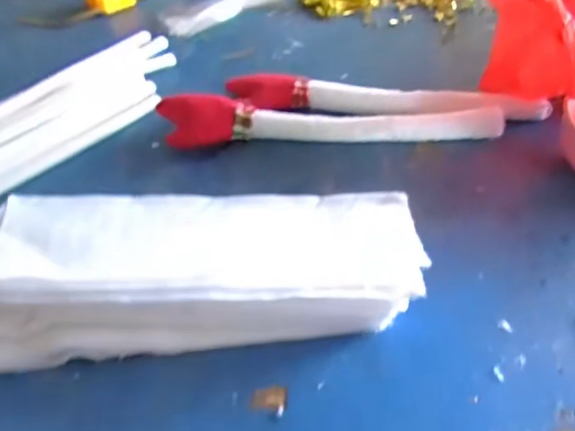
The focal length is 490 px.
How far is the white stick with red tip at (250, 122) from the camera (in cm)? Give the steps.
Opposite edges: (167, 120), (505, 120)
Physical size ≈ 38.9 cm
Apparent size = 505 − 167 = 338 px
Distance from the camera = focal length × physical size ÷ apparent size = 490 × 38.9 ÷ 338 = 56.4 cm
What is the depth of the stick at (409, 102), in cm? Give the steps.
Opposite edges: (226, 88), (552, 111)
Physical size ≈ 39.5 cm
Apparent size = √((552 − 226)² + (111 − 88)²) = 327 px
Distance from the camera = focal length × physical size ÷ apparent size = 490 × 39.5 ÷ 327 = 59.2 cm
